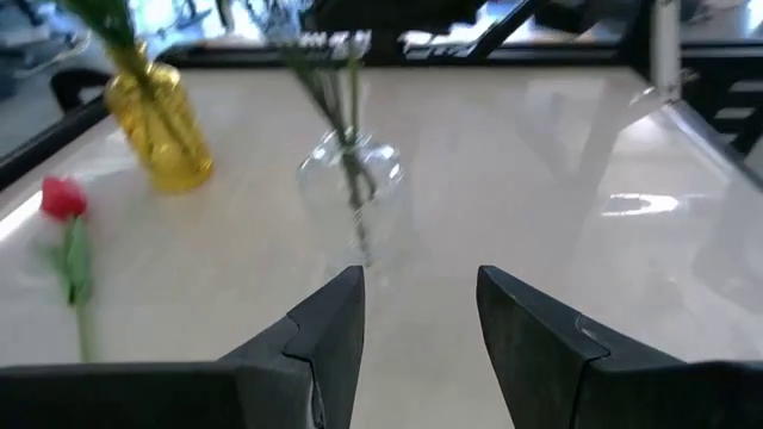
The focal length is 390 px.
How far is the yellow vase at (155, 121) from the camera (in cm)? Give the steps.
True span ≈ 12.9 cm
Edge pixels: (128, 48), (182, 191)
Span in the image = √((182 − 128)² + (191 − 48)²) = 153 px
Distance = focal length × true span / span in the image = 390 × 12.9 / 153 = 32.9 cm
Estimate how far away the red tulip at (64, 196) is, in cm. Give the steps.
True span ≈ 3.8 cm
Edge pixels: (63, 221), (65, 179)
Span in the image = √((65 − 63)² + (221 − 179)²) = 42 px
Distance = focal length × true span / span in the image = 390 × 3.8 / 42 = 35.3 cm
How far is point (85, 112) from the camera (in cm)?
48.6
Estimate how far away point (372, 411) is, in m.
0.215
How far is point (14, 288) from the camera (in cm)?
28.9
